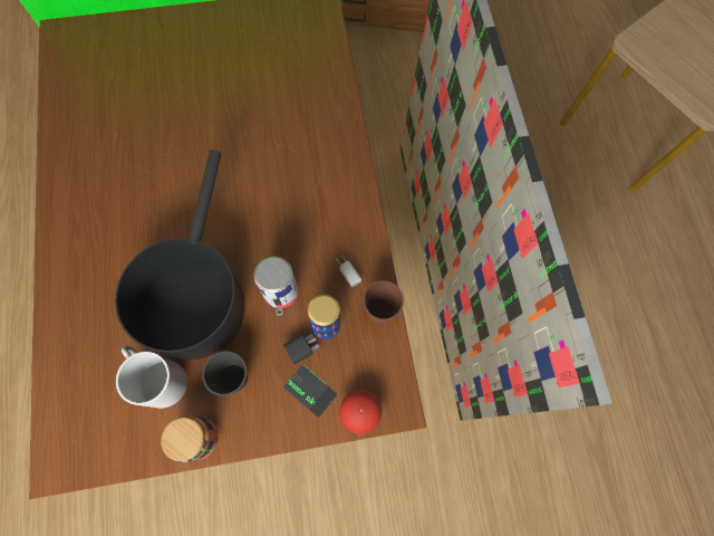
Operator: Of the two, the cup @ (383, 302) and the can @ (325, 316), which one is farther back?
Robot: the cup
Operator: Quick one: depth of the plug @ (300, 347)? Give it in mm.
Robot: approx. 923 mm
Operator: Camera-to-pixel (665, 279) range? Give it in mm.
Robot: approx. 1908 mm
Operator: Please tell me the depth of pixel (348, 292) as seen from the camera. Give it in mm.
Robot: approx. 996 mm
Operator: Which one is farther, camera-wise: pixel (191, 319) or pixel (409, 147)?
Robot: pixel (409, 147)
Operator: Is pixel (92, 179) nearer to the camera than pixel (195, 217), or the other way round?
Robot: pixel (195, 217)
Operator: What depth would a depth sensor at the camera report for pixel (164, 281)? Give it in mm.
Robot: approx. 988 mm
